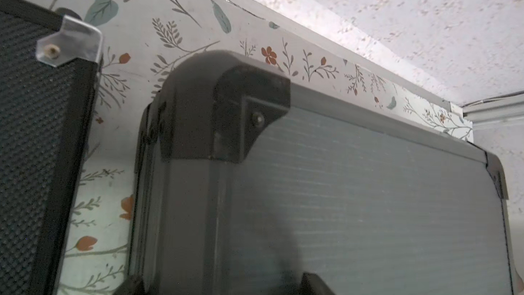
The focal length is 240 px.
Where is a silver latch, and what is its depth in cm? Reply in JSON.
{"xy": [74, 42], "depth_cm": 10.8}
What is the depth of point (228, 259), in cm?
7.5
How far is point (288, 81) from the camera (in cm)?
9.7
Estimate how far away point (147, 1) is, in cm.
17.9
